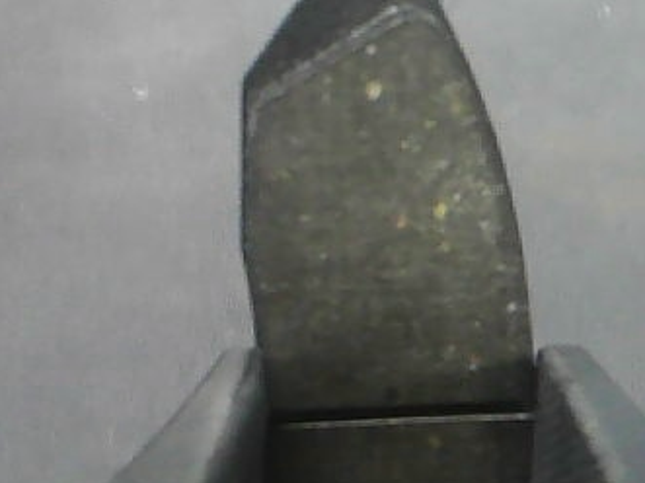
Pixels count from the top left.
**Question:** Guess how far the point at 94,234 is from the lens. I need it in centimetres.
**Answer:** About 44.6 cm from the camera.

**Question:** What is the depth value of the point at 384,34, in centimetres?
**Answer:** Its depth is about 11.8 cm.

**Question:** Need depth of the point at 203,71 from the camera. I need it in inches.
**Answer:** Estimated at 20.9 in.

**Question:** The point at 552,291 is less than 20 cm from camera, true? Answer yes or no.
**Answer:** No.

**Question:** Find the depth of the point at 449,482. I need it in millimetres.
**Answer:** It's 123 mm away.

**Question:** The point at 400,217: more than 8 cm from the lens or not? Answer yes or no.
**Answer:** Yes.

